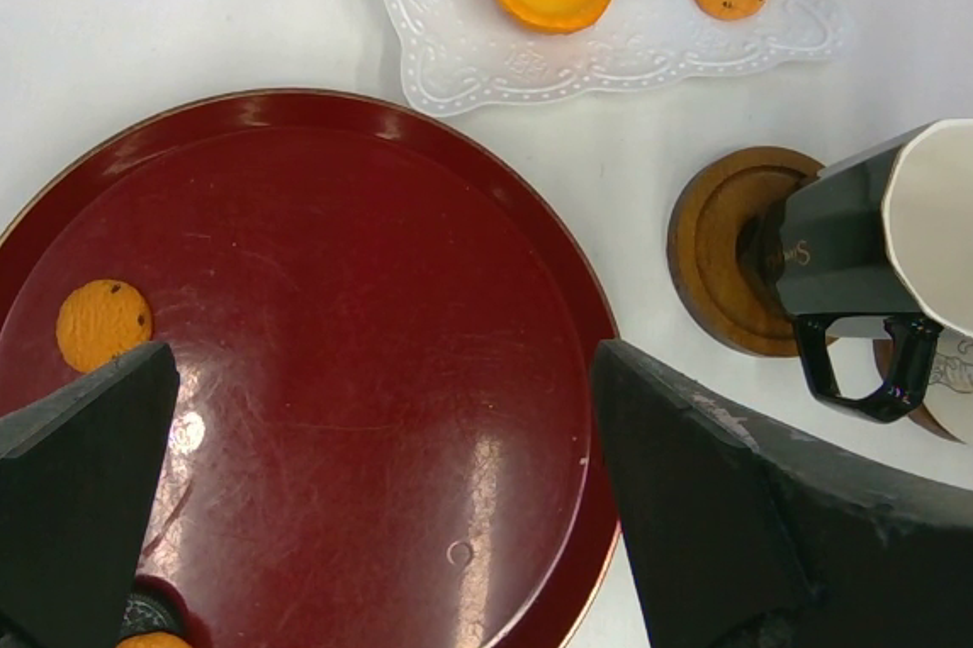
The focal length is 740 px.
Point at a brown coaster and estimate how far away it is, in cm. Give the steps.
Pixel: (758, 173)
Edge pixels: (726, 344), (751, 148)
Size in the image = √((751 − 726)² + (344 − 148)²) = 198 px
True size ≈ 10.2 cm
Depth = focal length × true size / size in the image = 740 × 10.2 / 198 = 38.1 cm
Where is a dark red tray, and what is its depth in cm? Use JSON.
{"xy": [382, 533], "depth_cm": 33.6}
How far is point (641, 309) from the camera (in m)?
0.37
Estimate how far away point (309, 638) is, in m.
0.33
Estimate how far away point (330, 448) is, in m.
0.34
